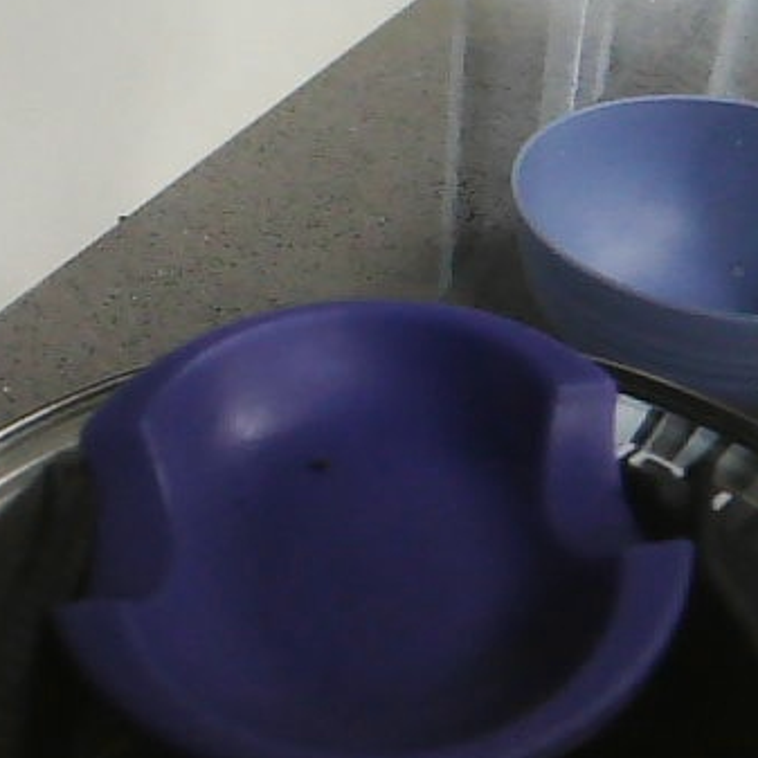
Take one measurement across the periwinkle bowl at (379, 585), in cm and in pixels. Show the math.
Actual size ≈ 5.6 cm
Opposite edges: (100, 510), (685, 598)
Size in the image = √((685 − 100)² + (598 − 510)²) = 592 px
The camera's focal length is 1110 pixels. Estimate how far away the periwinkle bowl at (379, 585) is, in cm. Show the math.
Depth = focal length × actual size ÷ size in the image = 1110 × 5.6 ÷ 592 = 10.5 cm
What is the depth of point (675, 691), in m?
0.109
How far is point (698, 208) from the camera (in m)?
0.460
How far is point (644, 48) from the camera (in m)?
0.651
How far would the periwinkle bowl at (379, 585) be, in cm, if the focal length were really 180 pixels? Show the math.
Depth = focal length × actual size ÷ size in the image = 180 × 5.6 ÷ 592 = 1.7 cm
